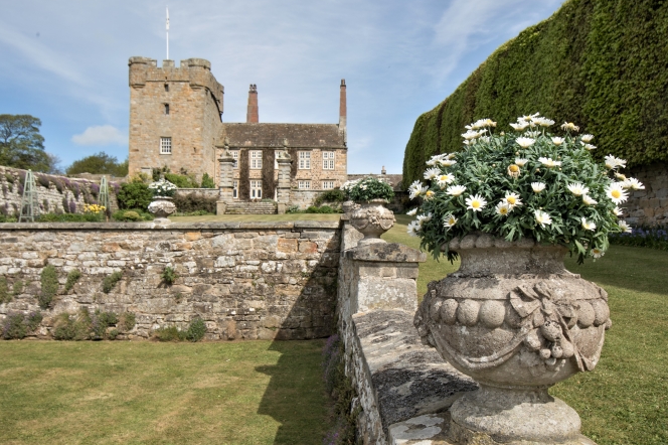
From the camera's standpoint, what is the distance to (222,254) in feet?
36.0

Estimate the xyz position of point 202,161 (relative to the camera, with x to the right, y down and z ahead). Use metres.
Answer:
(-11.30, -5.23, 42.02)

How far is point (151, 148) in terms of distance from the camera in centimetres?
4162

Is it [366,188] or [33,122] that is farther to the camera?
[33,122]

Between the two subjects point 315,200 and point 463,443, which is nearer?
point 463,443

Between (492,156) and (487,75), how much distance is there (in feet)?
62.7

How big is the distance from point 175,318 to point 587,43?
13369 millimetres

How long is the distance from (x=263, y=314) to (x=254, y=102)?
45.4 meters

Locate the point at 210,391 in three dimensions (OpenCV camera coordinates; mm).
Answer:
(-1864, 2554, 7299)

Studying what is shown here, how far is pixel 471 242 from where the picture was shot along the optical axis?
2014 millimetres

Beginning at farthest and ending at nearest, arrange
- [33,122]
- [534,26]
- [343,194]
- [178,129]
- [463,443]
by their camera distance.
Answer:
1. [33,122]
2. [178,129]
3. [343,194]
4. [534,26]
5. [463,443]

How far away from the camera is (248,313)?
10.9 meters

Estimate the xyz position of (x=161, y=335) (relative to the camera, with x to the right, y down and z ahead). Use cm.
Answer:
(-385, 253, 1083)

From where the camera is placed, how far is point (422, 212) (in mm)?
2392

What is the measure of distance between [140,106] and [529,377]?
44187 mm

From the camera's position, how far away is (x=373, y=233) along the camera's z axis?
619cm

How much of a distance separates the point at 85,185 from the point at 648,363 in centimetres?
3269

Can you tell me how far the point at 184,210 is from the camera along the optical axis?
30614 mm

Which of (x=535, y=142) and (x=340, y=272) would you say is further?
(x=340, y=272)

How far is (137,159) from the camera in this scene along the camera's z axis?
41.7 meters

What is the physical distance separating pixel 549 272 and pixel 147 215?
87.6 feet

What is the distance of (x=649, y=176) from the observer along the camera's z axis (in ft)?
42.2

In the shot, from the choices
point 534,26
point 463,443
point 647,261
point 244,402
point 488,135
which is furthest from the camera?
point 534,26
